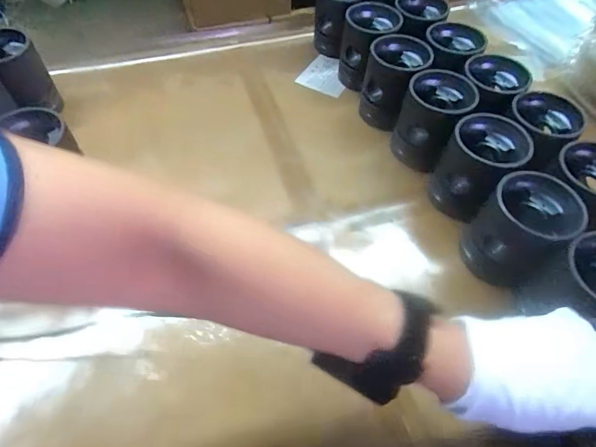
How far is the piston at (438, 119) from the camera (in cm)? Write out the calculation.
Edges: (459, 74), (399, 161)
Actual size ≈ 15.1 cm
Apparent size = √((459 − 399)² + (161 − 74)²) = 106 px
Focal length ≈ 390 px
Distance from the camera = focal length × actual size / apparent size = 390 × 15.1 / 106 = 55.6 cm
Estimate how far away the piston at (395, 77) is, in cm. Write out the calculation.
Edges: (415, 37), (364, 122)
Actual size ≈ 15.5 cm
Apparent size = √((415 − 364)² + (122 − 37)²) = 99 px
Distance from the camera = focal length × actual size / apparent size = 390 × 15.5 / 99 = 61.1 cm
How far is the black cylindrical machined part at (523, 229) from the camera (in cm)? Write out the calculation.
Edges: (465, 265), (568, 185)
Actual size ≈ 15.3 cm
Apparent size = √((568 − 465)² + (265 − 185)²) = 130 px
Distance from the camera = focal length × actual size / apparent size = 390 × 15.3 / 130 = 45.9 cm
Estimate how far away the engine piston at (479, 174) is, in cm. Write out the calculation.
Edges: (515, 122), (433, 204)
Actual size ≈ 15.2 cm
Apparent size = √((515 − 433)² + (204 − 122)²) = 116 px
Distance from the camera = focal length × actual size / apparent size = 390 × 15.2 / 116 = 51.1 cm
